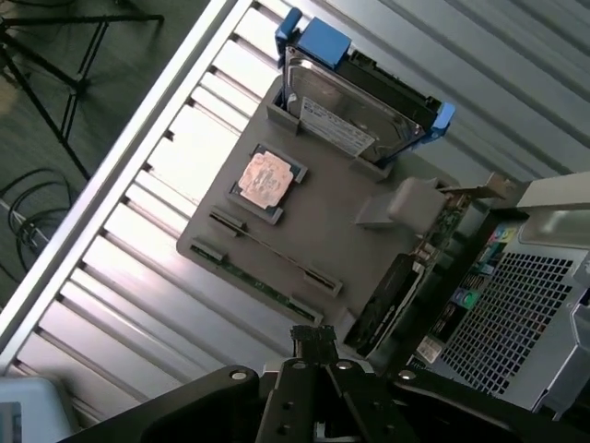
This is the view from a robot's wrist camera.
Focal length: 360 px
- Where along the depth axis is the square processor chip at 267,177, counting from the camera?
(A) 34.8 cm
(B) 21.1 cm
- (A) 34.8 cm
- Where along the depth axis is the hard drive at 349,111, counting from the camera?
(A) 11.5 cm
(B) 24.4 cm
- (B) 24.4 cm
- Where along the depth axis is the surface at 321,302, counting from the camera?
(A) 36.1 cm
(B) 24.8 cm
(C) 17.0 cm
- (A) 36.1 cm
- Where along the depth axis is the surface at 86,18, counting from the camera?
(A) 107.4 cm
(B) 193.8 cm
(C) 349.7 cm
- (A) 107.4 cm
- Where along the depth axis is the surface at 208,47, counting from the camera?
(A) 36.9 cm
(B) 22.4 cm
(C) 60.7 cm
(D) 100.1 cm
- (A) 36.9 cm
